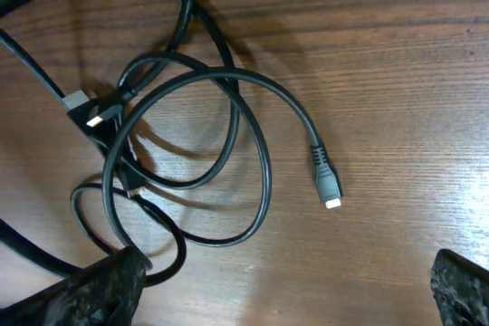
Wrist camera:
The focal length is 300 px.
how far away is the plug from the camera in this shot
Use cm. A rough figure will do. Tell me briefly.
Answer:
Approximately 18 centimeters.
